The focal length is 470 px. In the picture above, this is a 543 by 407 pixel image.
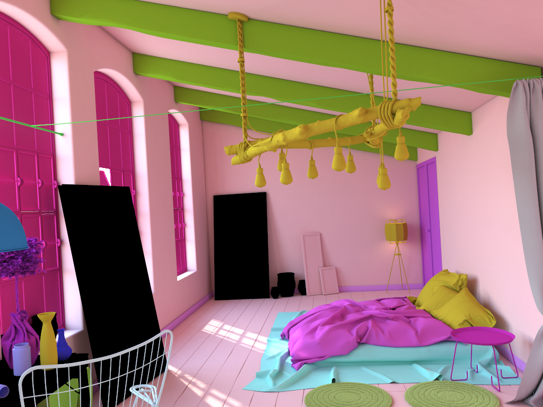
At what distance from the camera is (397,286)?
9778mm

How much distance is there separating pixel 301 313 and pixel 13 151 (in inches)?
209

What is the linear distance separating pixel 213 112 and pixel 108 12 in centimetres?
557

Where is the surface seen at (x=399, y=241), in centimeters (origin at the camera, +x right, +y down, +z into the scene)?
(258, 66, 946)

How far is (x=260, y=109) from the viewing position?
323 inches

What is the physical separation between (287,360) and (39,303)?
283 centimetres

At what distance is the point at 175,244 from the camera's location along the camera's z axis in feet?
26.1

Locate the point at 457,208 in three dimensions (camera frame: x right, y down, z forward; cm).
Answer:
(275, -1, 695)

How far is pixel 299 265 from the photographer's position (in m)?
10.0

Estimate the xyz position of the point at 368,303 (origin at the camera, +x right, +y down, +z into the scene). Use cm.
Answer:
(139, 136, 675)

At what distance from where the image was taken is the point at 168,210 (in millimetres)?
7724

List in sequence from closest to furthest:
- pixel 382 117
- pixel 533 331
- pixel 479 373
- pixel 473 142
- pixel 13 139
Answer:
pixel 382 117 → pixel 13 139 → pixel 533 331 → pixel 479 373 → pixel 473 142

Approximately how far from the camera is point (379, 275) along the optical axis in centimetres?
984

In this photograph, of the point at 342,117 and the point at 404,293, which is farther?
the point at 404,293

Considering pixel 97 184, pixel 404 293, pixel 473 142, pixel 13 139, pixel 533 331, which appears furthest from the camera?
pixel 404 293

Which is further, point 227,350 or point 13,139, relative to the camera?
point 227,350

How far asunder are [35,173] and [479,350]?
197 inches

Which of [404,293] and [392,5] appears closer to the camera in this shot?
[392,5]

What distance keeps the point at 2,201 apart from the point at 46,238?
71cm

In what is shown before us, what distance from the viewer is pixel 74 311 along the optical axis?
4.86m

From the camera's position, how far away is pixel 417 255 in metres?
9.74

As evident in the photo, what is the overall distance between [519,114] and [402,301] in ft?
11.8

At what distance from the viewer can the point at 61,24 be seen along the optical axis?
4.75 m
